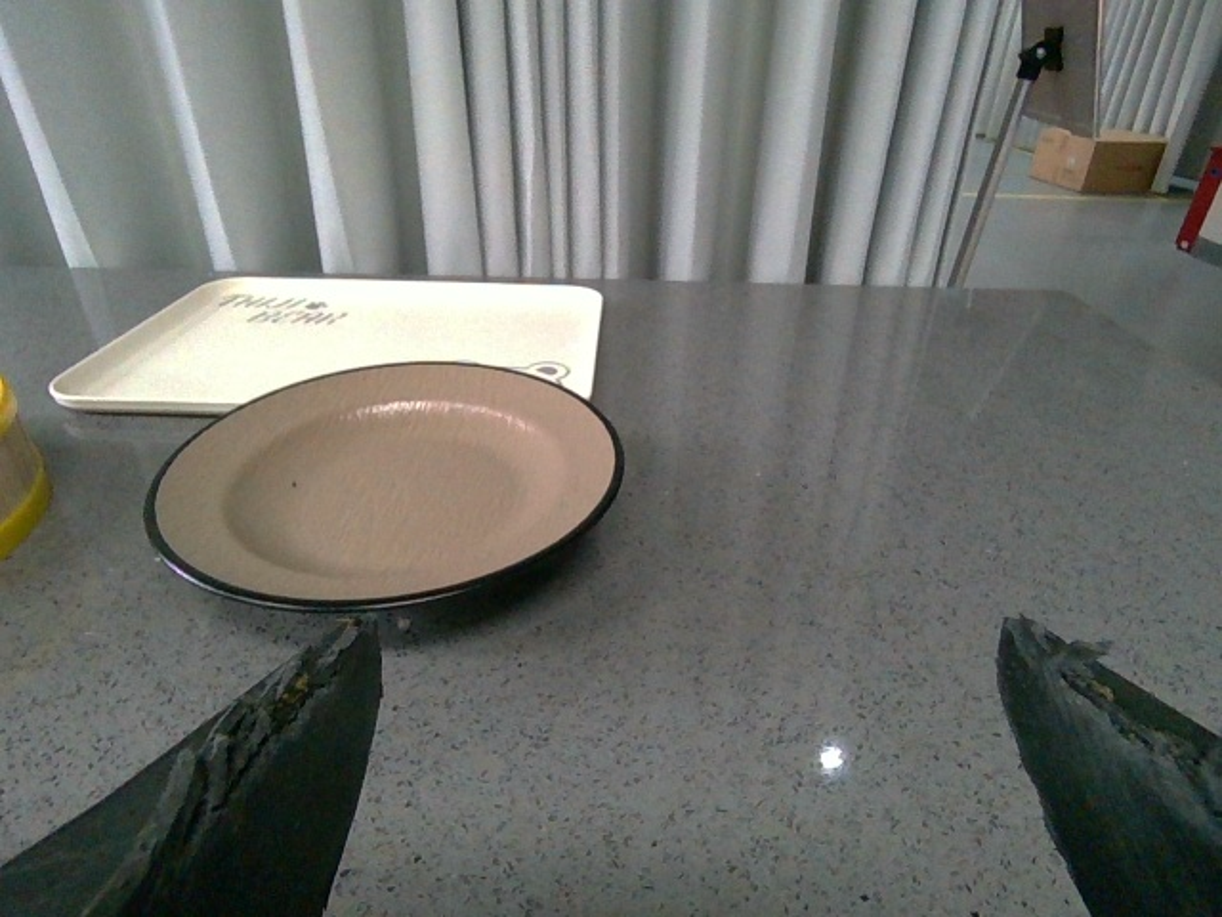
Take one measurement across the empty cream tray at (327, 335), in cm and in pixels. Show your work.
Real size ≈ 39.5 cm
Edges: (94, 352), (600, 329)
Size in the image = √((600 − 94)² + (352 − 329)²) = 507 px
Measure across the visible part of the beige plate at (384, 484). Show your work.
Real size ≈ 21.9 cm
Edges: (143, 517), (621, 457)
Size in the image = √((621 − 143)² + (517 − 457)²) = 482 px
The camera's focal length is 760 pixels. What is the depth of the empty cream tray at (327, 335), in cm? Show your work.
Depth = focal length × real size / size in the image = 760 × 39.5 / 507 = 59.2 cm
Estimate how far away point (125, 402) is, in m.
0.513
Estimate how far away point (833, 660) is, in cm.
33.1
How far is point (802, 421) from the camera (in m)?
0.533
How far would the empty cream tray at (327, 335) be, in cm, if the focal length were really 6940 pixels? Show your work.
Depth = focal length × real size / size in the image = 6940 × 39.5 / 507 = 540.7 cm
